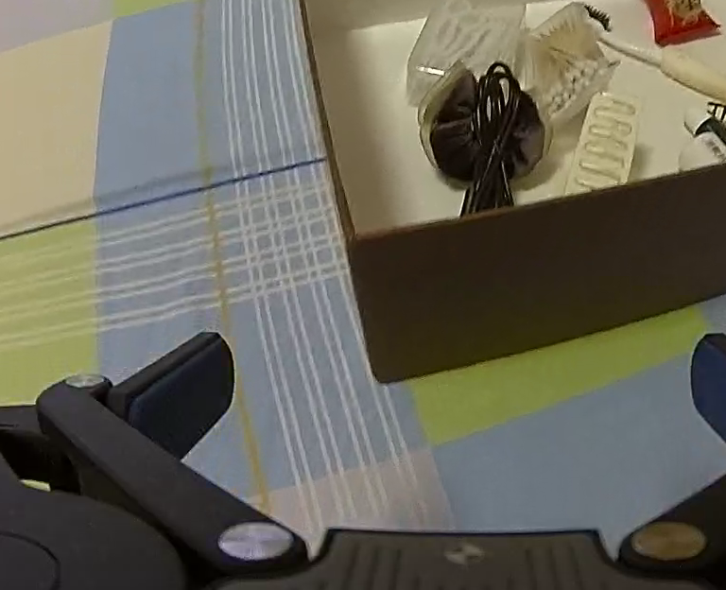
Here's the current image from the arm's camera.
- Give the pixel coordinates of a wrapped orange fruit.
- I can't spot any wrapped orange fruit.
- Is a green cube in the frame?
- no
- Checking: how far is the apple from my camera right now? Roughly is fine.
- I can't spot any apple.
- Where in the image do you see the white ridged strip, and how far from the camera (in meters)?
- <612, 143>, 0.31 m
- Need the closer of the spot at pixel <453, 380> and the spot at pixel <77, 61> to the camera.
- the spot at pixel <453, 380>
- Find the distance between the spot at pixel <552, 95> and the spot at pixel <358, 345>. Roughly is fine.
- 0.17 m
